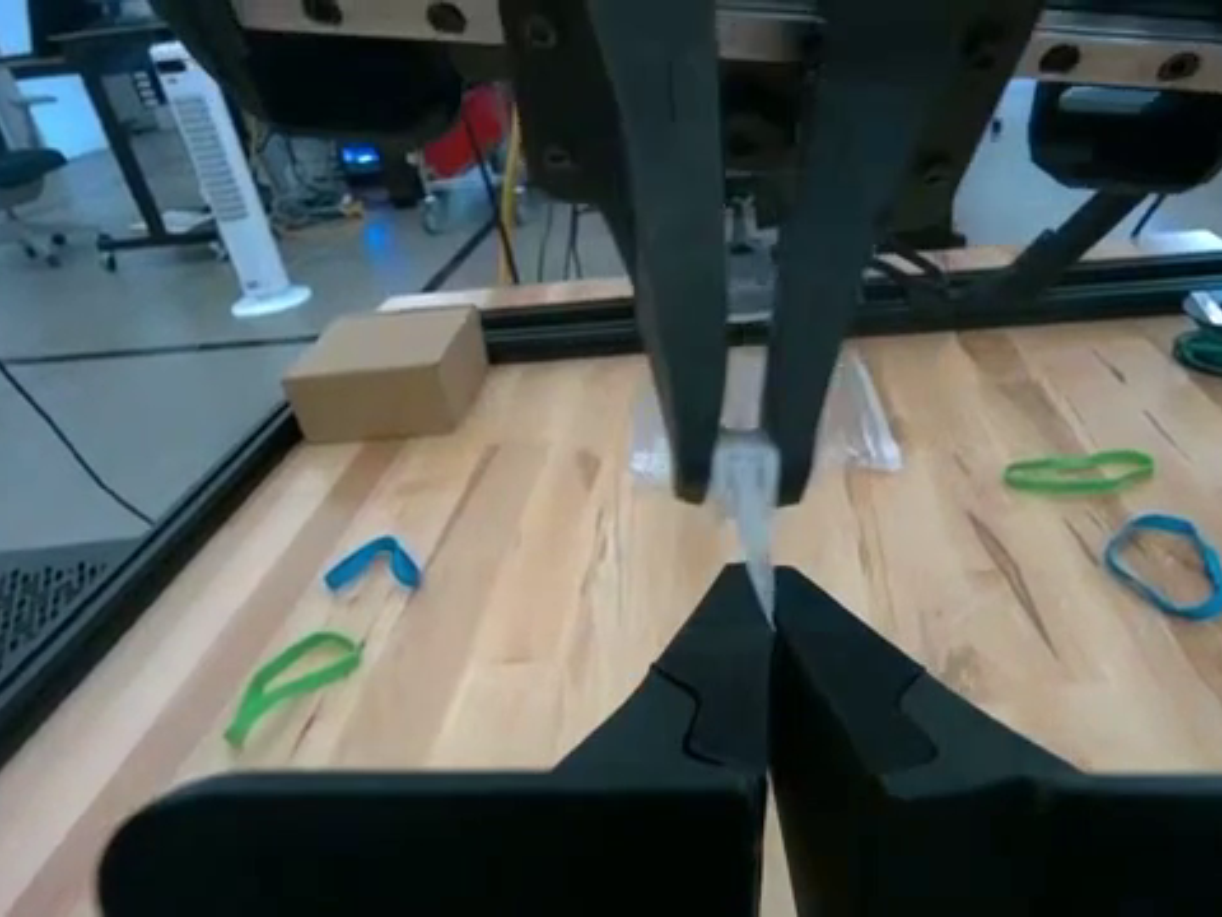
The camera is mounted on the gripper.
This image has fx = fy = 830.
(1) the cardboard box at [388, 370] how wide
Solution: About 0.139 m.
